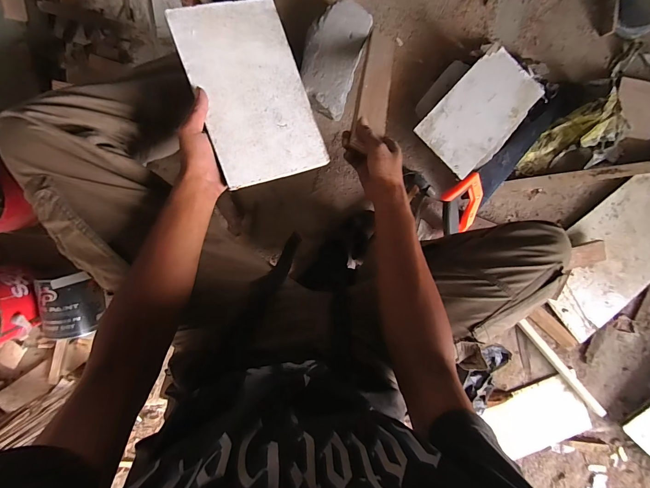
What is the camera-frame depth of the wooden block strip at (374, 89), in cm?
59.2
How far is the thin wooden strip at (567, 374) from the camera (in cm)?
85.7
